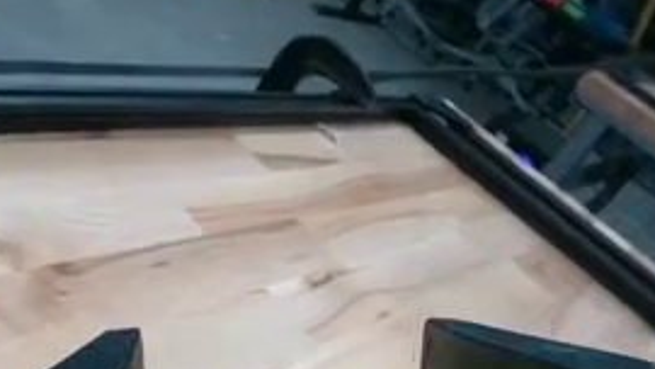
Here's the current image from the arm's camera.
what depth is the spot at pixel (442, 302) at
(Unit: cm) 54.1 cm
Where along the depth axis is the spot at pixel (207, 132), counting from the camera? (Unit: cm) 55.2 cm
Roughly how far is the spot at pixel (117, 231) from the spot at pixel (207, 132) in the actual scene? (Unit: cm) 17.0 cm
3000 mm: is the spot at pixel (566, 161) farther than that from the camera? no
